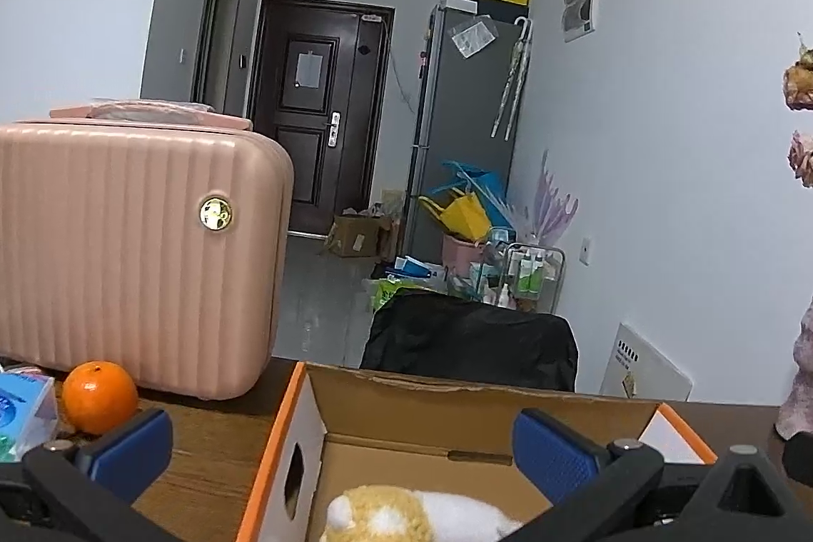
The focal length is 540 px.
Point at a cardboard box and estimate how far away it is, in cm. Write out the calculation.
Position in the image: (353, 238)
Endpoints: (328, 234), (380, 238)
Apparent span = √((380 - 328)² + (238 - 234)²) = 52 px
Physical span ≈ 41.6 cm
Distance = focal length × physical span / apparent span = 540 × 41.6 / 52 = 432.0 cm
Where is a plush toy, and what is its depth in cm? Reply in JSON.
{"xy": [373, 521], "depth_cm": 26.2}
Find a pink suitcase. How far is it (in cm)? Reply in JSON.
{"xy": [127, 244], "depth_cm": 40.6}
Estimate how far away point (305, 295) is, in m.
3.312
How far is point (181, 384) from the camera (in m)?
0.440
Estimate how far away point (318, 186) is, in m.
4.644
